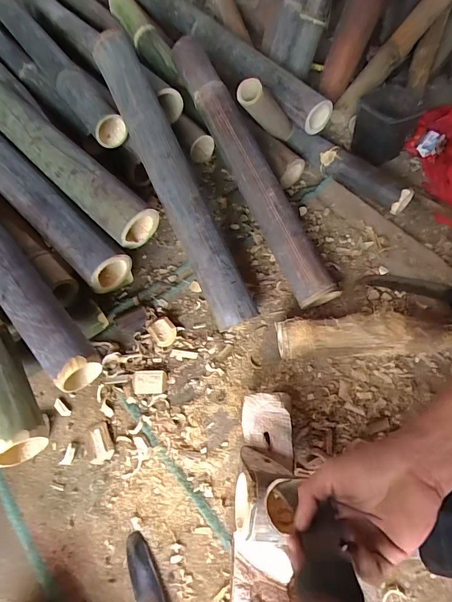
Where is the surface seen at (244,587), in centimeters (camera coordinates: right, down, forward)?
(2.1, 32.8, 42.5)

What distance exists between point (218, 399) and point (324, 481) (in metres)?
0.250

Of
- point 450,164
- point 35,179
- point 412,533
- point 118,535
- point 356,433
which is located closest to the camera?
point 412,533

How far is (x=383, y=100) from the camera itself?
81.6 centimetres

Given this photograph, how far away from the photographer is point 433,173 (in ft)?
2.741

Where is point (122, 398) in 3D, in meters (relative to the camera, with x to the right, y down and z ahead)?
(-0.161, 0.151, 0.574)

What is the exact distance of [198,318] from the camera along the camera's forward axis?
0.657m

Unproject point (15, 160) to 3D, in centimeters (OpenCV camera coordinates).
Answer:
(-36.0, -24.1, 63.6)

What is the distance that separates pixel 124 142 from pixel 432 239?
2.104 ft

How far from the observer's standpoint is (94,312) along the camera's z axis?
60.0 centimetres

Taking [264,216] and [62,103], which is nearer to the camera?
[264,216]

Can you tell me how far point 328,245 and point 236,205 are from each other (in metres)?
0.214

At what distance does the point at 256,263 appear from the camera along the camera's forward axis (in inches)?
28.14

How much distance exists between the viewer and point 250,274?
69.9cm

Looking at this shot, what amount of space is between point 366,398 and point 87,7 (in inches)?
49.98

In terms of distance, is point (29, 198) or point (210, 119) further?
point (210, 119)

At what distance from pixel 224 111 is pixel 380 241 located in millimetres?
398

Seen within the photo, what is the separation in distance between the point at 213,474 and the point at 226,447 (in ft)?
0.135

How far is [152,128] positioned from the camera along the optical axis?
615mm

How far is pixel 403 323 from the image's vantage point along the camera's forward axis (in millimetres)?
572

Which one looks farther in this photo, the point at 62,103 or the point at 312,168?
the point at 312,168

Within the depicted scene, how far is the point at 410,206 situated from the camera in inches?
31.54

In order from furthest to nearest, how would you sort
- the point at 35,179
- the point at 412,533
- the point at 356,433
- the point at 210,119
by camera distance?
1. the point at 210,119
2. the point at 35,179
3. the point at 356,433
4. the point at 412,533
